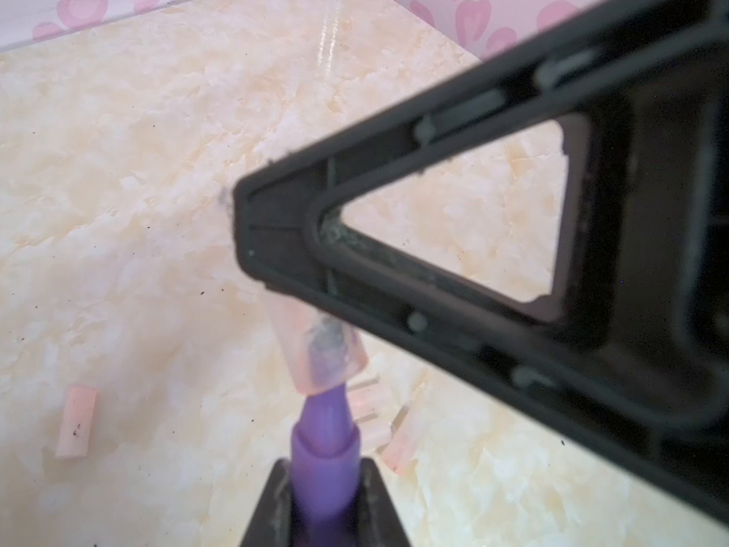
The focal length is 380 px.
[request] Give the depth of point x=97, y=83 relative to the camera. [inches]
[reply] 13.7 inches
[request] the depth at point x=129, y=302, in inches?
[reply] 10.0 inches
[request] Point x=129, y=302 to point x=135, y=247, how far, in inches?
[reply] 1.7 inches
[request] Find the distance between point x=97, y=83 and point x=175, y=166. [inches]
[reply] 5.3 inches
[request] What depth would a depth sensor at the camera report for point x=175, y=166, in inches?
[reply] 12.6 inches
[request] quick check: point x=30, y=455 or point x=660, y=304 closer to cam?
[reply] Point x=660, y=304
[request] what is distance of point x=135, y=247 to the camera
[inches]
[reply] 10.8 inches
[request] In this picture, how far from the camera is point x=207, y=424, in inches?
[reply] 9.1 inches
